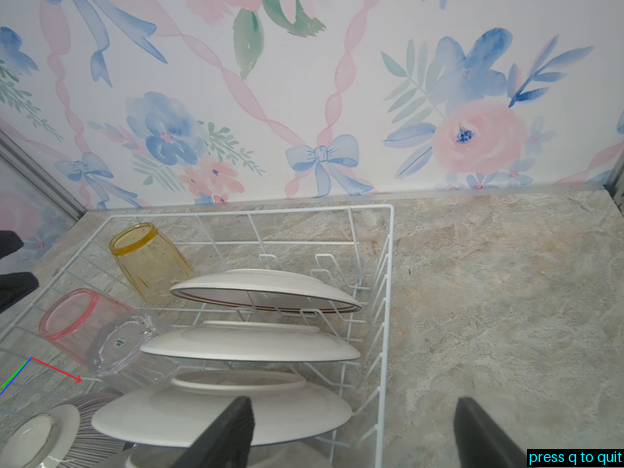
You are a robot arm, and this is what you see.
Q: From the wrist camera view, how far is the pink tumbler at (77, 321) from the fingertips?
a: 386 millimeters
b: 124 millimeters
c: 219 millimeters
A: a
